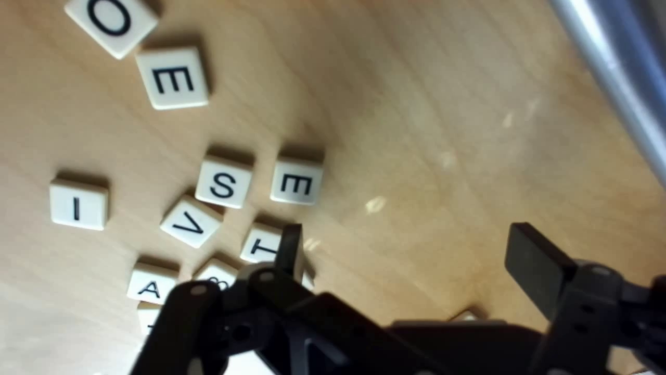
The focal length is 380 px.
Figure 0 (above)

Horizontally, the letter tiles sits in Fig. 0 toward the left.
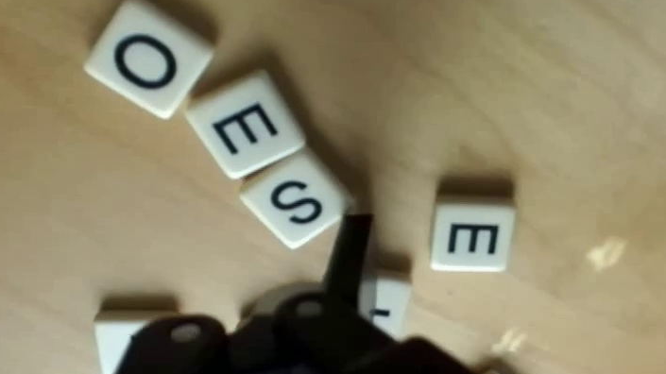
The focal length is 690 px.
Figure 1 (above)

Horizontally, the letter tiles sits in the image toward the right.
